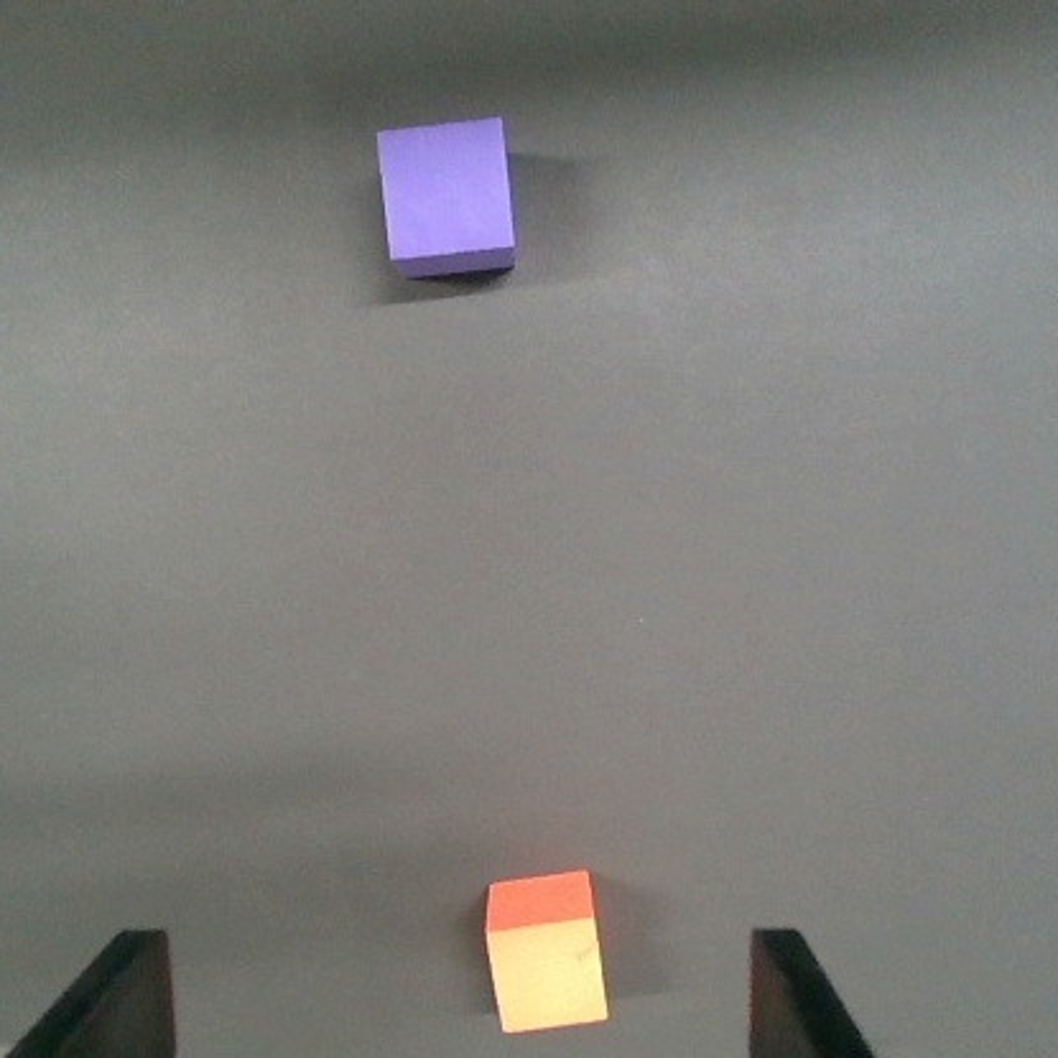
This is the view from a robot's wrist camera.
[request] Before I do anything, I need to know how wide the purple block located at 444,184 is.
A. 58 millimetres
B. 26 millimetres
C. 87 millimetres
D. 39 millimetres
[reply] A. 58 millimetres
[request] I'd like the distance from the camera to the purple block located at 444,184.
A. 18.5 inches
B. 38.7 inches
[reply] A. 18.5 inches
